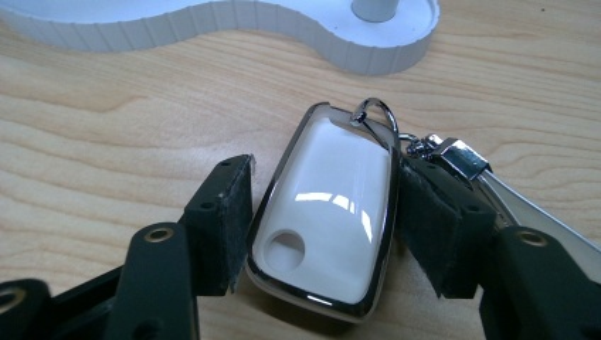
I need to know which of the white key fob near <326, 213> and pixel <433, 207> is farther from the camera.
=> The white key fob near <326, 213>
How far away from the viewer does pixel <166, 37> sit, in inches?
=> 6 inches
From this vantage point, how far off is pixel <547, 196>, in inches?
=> 4 inches
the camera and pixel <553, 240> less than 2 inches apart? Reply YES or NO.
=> NO
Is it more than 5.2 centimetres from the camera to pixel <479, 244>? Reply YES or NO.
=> YES
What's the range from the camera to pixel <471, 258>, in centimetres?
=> 7 centimetres
